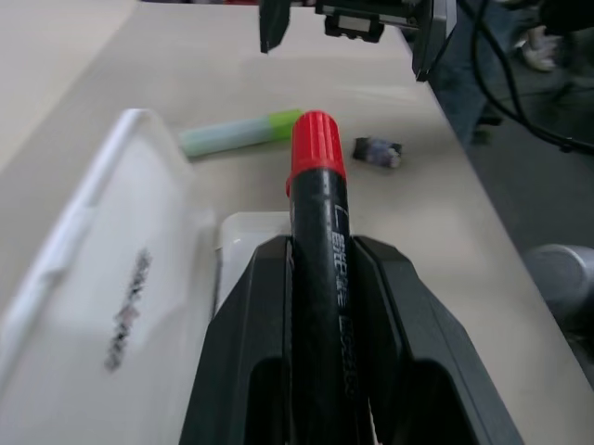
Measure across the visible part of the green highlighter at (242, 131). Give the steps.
Real size ≈ 2.1 cm
Edges: (240, 120), (245, 146)
Size in the image = sqrt((245 - 240)^2 + (146 - 120)^2) = 26 px
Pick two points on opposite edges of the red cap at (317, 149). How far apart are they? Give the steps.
Real size ≈ 1.6 cm
Edges: (292, 154), (339, 146)
Size in the image = sqrt((339 - 292)^2 + (154 - 146)^2) = 48 px
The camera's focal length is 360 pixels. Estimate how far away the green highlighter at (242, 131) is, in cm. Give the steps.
Depth = focal length * real size / size in the image = 360 * 2.1 / 26 = 29.1 cm
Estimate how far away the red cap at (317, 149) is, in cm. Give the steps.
Depth = focal length * real size / size in the image = 360 * 1.6 / 48 = 12.0 cm
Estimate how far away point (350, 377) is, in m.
0.071
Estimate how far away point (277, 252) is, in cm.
8.1
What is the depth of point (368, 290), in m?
0.076
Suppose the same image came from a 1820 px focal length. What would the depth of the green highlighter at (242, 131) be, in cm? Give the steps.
Depth = focal length * real size / size in the image = 1820 * 2.1 / 26 = 147.0 cm
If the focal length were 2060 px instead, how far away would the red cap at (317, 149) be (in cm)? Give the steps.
Depth = focal length * real size / size in the image = 2060 * 1.6 / 48 = 68.7 cm
